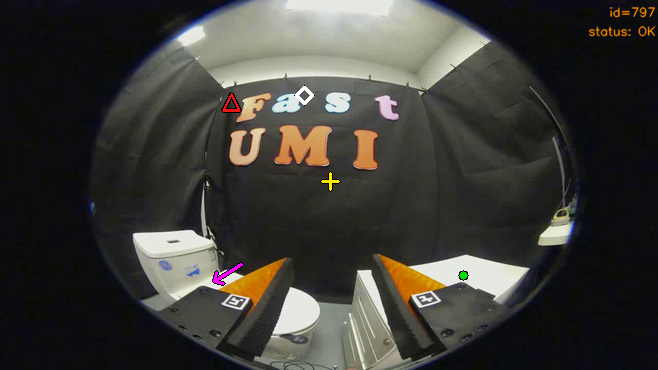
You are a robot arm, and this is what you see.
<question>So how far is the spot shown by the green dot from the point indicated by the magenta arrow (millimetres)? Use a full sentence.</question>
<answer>A straight line from the spot shown by the green dot to the point indicated by the magenta arrow would be 935 mm long.</answer>
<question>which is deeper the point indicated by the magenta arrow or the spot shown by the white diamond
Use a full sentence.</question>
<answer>Between the point indicated by the magenta arrow and the spot shown by the white diamond, the object deeper in the scene is the spot shown by the white diamond.</answer>
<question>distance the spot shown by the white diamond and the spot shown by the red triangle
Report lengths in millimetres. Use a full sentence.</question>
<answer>The distance separating the spot shown by the white diamond and the spot shown by the red triangle is roughly 778 mm.</answer>
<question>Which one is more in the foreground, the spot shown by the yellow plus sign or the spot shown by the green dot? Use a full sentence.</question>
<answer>Measured from the camera, the closer of the spot shown by the yellow plus sign and the spot shown by the green dot is the spot shown by the green dot.</answer>
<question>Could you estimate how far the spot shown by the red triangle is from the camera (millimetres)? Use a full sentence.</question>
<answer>The z-distance from the camera to the spot shown by the red triangle is 1203 mm.</answer>
